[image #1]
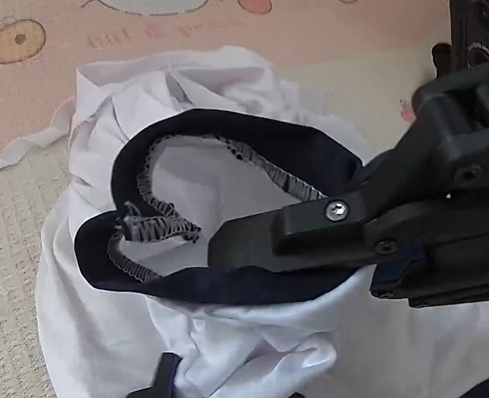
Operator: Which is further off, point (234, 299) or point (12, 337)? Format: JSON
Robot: {"estimate": "point (12, 337)"}
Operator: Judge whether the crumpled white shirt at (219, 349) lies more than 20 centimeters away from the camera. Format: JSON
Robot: {"estimate": false}
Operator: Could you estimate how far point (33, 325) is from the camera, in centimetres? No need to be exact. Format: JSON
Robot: {"estimate_cm": 14}
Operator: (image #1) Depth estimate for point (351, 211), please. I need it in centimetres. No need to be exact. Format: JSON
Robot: {"estimate_cm": 7}
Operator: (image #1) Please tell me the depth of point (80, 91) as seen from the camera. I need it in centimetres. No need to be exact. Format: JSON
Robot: {"estimate_cm": 21}
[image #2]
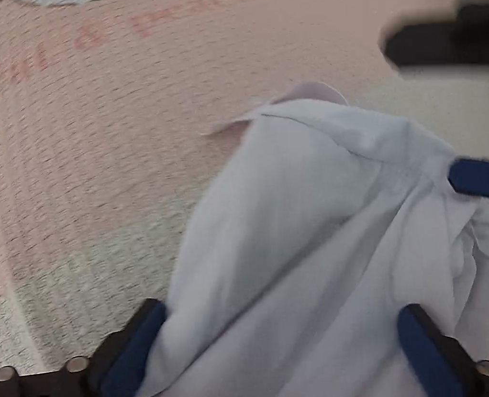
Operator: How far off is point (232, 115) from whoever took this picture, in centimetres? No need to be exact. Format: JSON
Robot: {"estimate_cm": 15}
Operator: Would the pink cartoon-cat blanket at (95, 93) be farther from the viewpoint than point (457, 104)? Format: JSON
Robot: {"estimate": false}
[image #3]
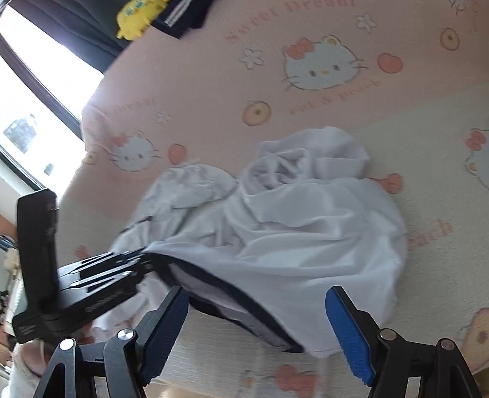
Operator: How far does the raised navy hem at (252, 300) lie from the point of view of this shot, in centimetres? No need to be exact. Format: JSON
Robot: {"estimate_cm": 17}
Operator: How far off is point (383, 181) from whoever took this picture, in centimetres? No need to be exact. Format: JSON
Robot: {"estimate_cm": 25}
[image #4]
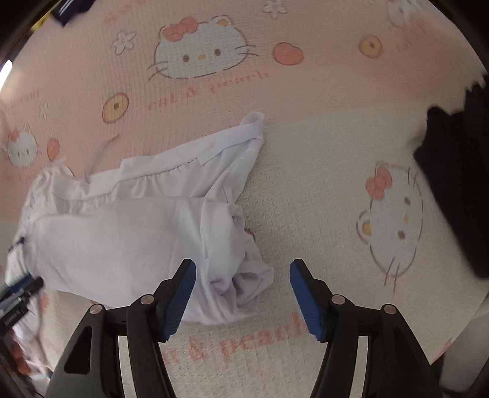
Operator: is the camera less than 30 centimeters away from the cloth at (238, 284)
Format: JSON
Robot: {"estimate": true}
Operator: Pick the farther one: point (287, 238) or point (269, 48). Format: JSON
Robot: {"estimate": "point (269, 48)"}
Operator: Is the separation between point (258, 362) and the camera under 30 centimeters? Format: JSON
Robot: {"estimate": true}
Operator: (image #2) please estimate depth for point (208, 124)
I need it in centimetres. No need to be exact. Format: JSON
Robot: {"estimate_cm": 15}
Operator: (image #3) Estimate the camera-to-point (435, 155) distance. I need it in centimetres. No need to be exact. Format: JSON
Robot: {"estimate_cm": 22}
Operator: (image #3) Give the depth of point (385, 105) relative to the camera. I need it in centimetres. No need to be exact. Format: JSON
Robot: {"estimate_cm": 33}
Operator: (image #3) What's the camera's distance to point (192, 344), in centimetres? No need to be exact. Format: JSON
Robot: {"estimate_cm": 25}
